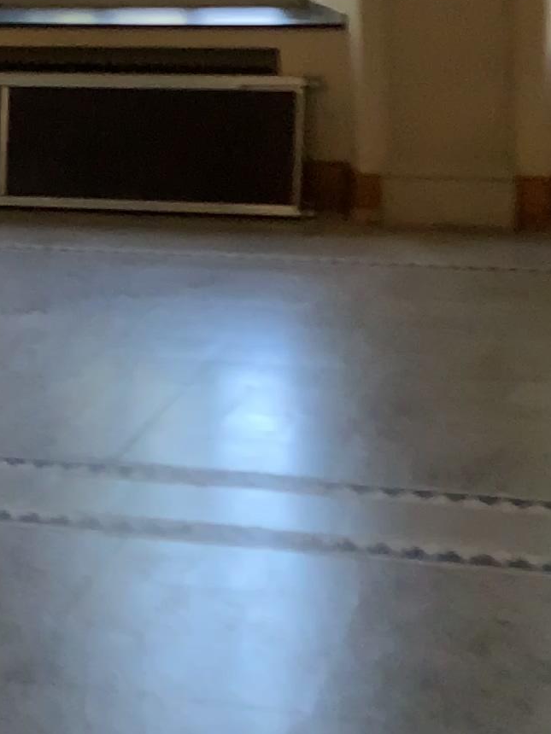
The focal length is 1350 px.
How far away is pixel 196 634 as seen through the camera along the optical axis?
2864 mm

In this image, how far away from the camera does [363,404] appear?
158 inches

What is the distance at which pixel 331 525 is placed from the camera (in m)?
3.30

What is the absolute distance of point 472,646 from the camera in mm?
2771

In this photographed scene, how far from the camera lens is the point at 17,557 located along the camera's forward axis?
10.5ft

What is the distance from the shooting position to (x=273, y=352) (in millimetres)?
4481

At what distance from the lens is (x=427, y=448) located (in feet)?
12.1

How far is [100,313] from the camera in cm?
493
